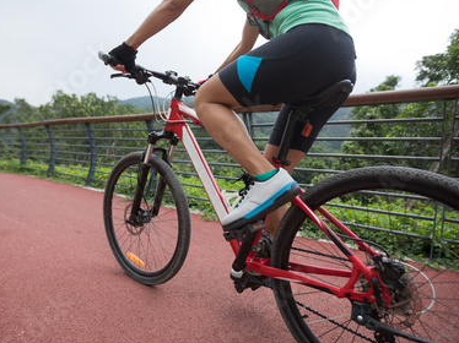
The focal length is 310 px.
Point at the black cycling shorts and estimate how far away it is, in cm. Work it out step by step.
Location: (293, 75)
Edge pixels: (238, 102), (352, 45)
Size in the image = √((352 − 238)² + (102 − 45)²) = 127 px
Actual size ≈ 34.0 cm
Distance from the camera = focal length × actual size / size in the image = 310 × 34.0 / 127 = 83.0 cm
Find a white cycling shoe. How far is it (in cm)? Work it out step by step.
Location: (260, 199)
Edge pixels: (221, 224), (291, 178)
Size in the image = √((291 − 221)² + (224 − 178)²) = 84 px
Actual size ≈ 23.9 cm
Distance from the camera = focal length × actual size / size in the image = 310 × 23.9 / 84 = 88.2 cm
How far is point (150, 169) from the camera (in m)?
1.311
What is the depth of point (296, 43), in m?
0.804
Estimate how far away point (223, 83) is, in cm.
89.4
